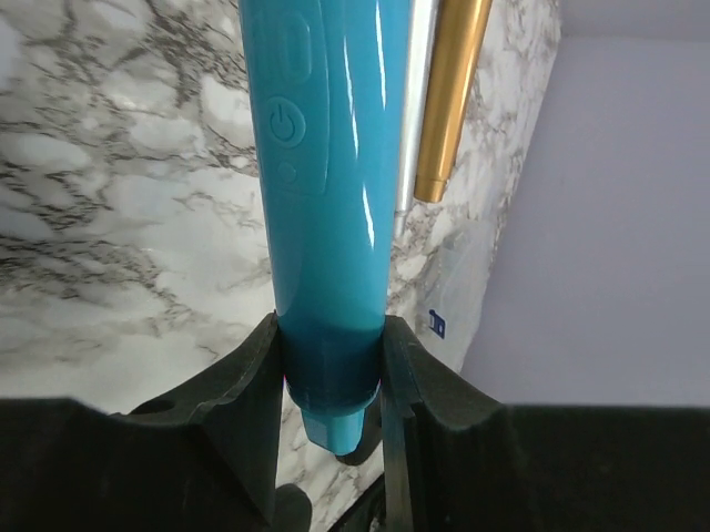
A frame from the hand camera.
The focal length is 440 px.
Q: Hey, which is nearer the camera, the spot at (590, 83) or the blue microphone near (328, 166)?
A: The blue microphone near (328, 166)
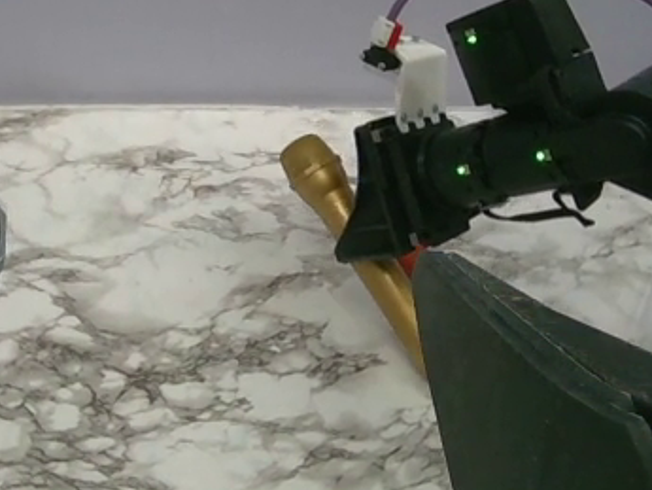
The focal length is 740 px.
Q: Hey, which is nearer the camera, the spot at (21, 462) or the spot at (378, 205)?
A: The spot at (21, 462)
